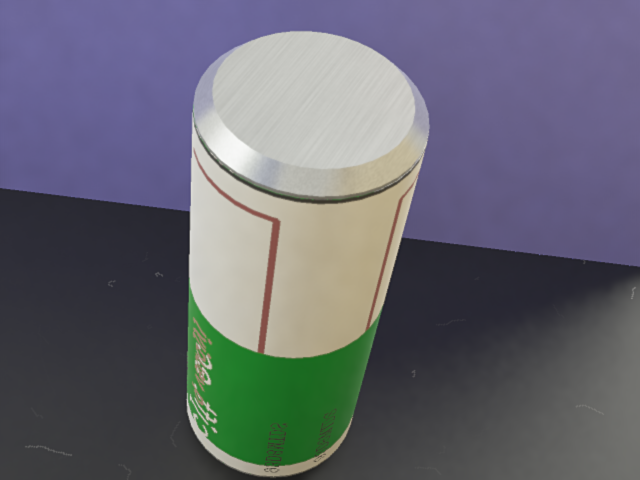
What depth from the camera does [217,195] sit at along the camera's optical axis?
0.711 feet

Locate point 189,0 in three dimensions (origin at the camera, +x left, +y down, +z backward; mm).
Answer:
(39, -72, -298)

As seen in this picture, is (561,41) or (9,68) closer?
(561,41)

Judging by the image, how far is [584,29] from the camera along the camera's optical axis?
0.297 metres

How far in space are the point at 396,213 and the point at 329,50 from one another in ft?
0.135

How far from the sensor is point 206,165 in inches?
8.46

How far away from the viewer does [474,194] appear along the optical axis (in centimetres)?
35.4

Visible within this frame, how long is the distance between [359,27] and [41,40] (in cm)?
10.1

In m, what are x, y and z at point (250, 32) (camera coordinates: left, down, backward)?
(0.021, -0.064, -0.305)

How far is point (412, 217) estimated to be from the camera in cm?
36.5

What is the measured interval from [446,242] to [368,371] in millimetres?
68

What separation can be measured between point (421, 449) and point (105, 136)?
151 mm

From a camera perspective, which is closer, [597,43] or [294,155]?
[294,155]

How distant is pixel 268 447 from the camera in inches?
11.23

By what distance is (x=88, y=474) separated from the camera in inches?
11.73

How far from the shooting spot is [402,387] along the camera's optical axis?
13.01 inches

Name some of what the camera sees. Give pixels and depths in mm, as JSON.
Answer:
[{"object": "can", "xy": [293, 241], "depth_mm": 215}]

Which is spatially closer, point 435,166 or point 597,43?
point 597,43
